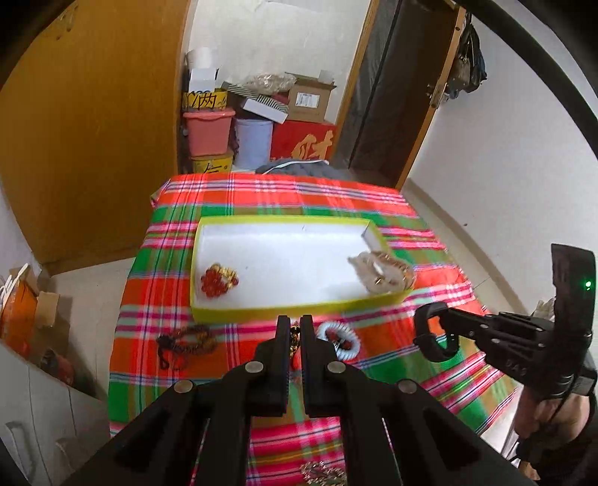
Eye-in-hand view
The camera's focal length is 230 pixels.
From the camera's point of view, which is nearer: the surface at (273, 218) or the surface at (150, 123)? Answer: the surface at (273, 218)
What depth would a depth sensor at the camera report for the surface at (418, 168)? Round it. Answer: around 71 inches
The surface at (397, 378) and the surface at (261, 446): which of them is farther from the lens? Answer: the surface at (397, 378)
Which of the surface at (212, 88) and the surface at (453, 406) is the camera farther from? Answer: the surface at (212, 88)
What's the straight distance from the surface at (212, 88) over to the surface at (397, 378)? Round it. Answer: around 42 inches
